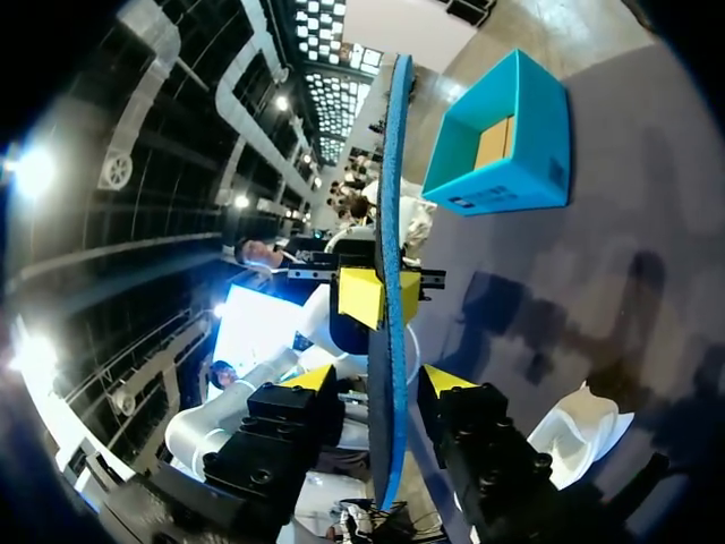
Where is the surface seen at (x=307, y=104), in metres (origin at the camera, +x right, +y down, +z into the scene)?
(-2.328, -5.706, 6.053)

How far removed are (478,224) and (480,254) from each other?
8.8 centimetres

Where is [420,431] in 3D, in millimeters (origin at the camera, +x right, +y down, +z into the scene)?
(108, 391, 515)

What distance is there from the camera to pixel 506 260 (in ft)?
1.394

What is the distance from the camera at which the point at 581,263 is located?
249 mm

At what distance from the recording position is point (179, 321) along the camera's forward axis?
4.285 m

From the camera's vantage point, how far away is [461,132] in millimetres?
589

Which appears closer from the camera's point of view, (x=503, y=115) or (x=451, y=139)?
(x=503, y=115)

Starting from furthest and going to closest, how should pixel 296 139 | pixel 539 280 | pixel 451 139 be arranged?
1. pixel 296 139
2. pixel 451 139
3. pixel 539 280

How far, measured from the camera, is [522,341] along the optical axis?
33.0 cm

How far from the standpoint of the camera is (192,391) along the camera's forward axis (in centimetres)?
443.1

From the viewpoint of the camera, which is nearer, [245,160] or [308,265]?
[308,265]

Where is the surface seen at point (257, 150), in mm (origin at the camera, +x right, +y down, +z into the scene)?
(-3381, -3599, 5354)

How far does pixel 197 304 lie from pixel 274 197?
12.943ft

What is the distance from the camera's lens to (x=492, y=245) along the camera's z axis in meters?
0.481

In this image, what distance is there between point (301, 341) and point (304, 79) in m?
7.800

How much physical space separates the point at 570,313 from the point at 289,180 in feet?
25.850

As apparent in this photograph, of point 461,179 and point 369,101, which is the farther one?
point 369,101

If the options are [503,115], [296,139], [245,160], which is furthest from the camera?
[296,139]

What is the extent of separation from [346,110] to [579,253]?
8.063m

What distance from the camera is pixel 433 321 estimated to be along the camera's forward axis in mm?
658

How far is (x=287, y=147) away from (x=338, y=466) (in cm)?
822.9

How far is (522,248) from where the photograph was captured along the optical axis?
0.384 metres
